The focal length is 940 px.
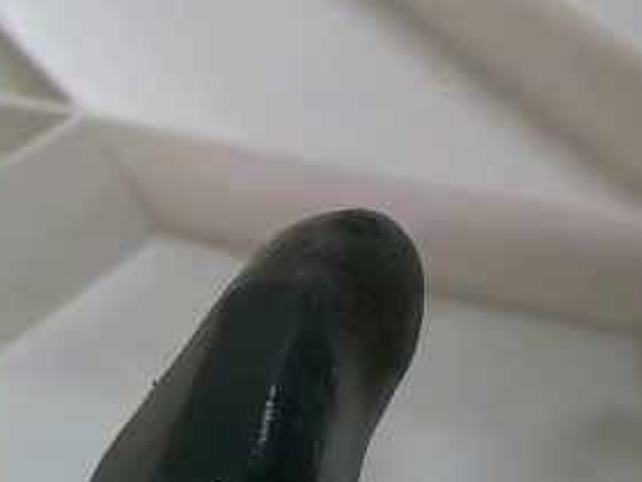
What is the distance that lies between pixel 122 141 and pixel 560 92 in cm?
6.5

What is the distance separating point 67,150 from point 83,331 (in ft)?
0.09

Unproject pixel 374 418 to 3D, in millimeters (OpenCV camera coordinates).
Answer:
(5, 16, 87)

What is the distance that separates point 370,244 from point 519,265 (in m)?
0.04

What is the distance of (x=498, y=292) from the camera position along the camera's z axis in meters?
0.12

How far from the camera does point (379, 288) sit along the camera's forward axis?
0.283 ft

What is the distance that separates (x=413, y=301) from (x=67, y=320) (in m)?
0.06

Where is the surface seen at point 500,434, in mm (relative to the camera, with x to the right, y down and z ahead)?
(22, 23, 111)

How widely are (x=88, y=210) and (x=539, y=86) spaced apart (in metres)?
0.07

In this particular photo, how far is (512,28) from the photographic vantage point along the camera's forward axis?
14.1 cm

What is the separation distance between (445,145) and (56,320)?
0.199 ft

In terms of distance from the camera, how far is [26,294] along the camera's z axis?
0.14 metres

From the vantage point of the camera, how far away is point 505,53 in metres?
0.14

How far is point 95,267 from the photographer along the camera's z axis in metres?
0.14

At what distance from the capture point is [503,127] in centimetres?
13.6

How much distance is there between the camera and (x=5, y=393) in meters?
0.13

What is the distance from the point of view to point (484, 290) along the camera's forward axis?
4.89 inches

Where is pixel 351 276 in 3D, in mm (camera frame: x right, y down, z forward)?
(3, 3, 83)
